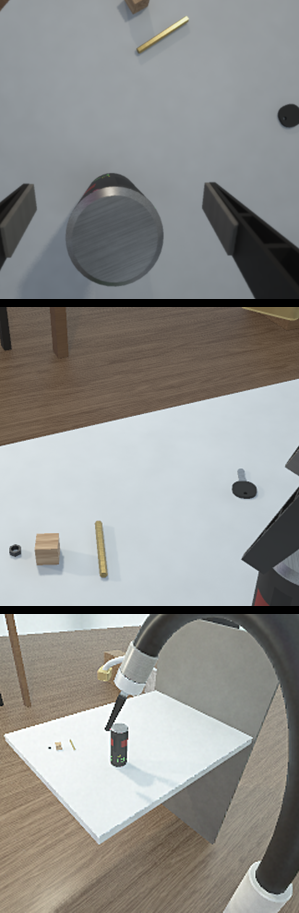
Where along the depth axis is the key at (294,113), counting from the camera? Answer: Estimated at 30 cm.
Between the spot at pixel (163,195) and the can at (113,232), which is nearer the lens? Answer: The can at (113,232).
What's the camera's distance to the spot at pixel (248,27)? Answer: Roughly 30 cm from the viewpoint.
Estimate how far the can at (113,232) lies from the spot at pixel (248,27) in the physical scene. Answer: Best guess: 27 cm.
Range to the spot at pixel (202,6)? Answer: Around 29 cm.
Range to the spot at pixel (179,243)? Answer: I'd estimate 28 cm.
